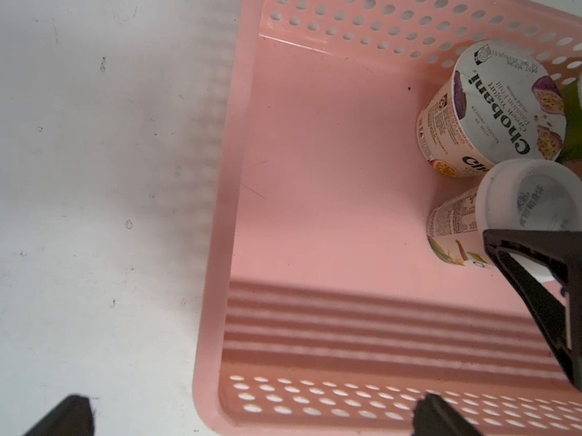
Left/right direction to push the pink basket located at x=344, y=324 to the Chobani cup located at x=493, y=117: right.
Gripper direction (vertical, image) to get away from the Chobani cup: down.
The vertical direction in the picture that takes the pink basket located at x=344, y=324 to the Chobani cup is up.
